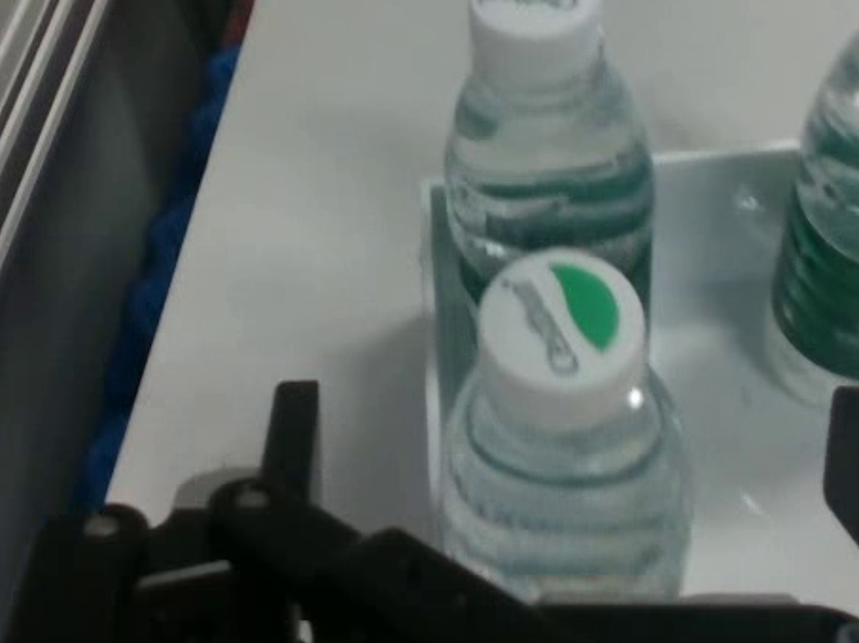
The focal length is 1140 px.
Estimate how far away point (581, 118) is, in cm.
29.4
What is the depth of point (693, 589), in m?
0.367
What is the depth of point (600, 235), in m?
0.318
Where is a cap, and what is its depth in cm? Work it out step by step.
Pixel: (559, 314)
Endpoints: (561, 250), (561, 430)
Size in pixels = 430 - 250 = 180 px
True size ≈ 3.7 cm
Distance from the camera = focal length * true size / size in pixels = 1140 * 3.7 / 180 = 23.4 cm
